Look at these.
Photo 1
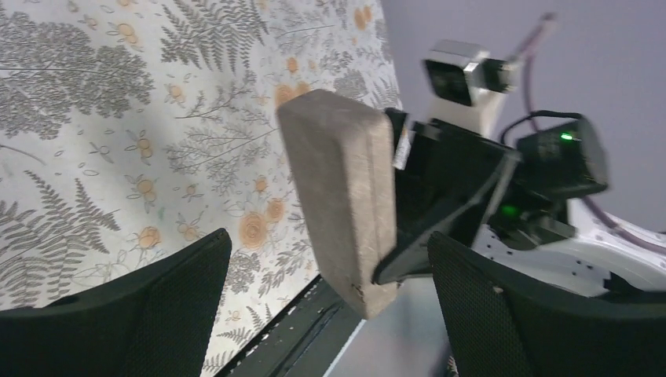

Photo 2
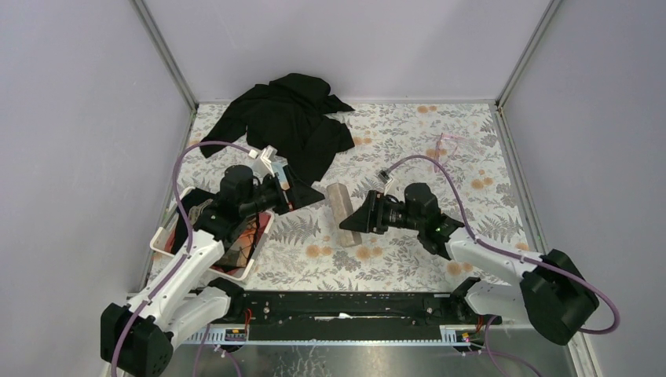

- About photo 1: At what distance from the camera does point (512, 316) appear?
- 7.9 cm
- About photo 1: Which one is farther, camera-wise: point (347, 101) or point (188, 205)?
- Point (188, 205)
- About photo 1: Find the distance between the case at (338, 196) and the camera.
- 18.6 cm
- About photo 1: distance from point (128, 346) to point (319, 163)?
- 12.7 cm
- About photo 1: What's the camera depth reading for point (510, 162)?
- 22.7 cm
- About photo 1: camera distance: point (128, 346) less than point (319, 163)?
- Yes
